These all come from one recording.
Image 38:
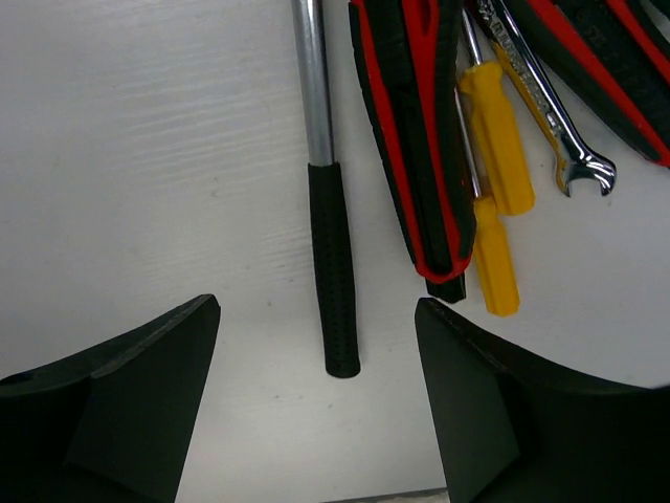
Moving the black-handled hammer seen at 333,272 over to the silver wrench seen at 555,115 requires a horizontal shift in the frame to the right.
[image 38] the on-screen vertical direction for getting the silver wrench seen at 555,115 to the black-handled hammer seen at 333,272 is down
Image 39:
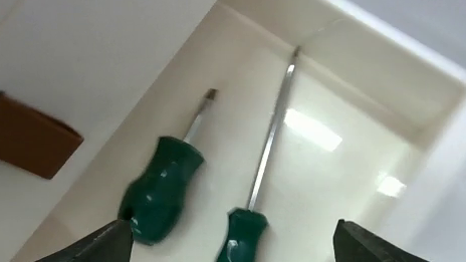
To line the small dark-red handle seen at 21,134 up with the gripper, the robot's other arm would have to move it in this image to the right.
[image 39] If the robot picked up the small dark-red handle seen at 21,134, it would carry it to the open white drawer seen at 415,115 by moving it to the right in the frame.
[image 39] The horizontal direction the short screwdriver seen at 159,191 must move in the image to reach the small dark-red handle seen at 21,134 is left.
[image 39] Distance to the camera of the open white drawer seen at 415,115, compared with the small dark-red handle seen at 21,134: farther.
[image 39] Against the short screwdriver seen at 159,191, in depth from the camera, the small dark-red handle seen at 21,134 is closer.
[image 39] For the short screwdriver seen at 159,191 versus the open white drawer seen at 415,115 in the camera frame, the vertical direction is down.
